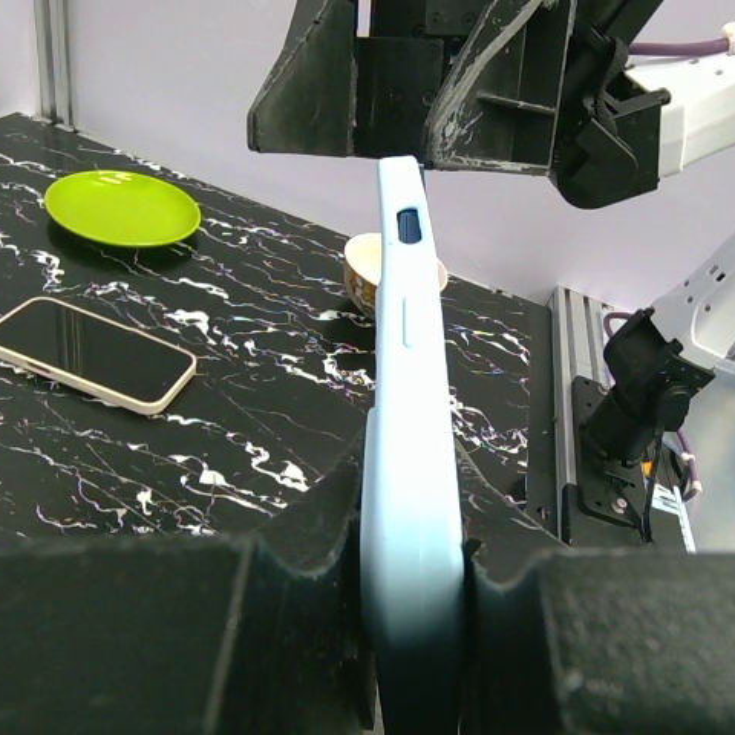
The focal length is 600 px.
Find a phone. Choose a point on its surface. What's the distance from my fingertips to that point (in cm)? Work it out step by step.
Where the fingertips would meet: pixel (414, 450), depth ≈ 14.9 cm
Phone: pixel (49, 337), depth ≈ 48.3 cm
Forward = object depth - fingertip depth = 48.3 - 14.9 = 33.4 cm
Right of the fingertips ≈ -30.2 cm
Down from the fingertips ≈ -4.8 cm
Total distance = √(forward² + right² + down²) = √(33.4² + (-30.2)² + (-4.8)²) = 45.3 cm
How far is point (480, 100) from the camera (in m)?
0.201
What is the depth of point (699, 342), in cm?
49.7
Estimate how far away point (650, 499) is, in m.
0.566
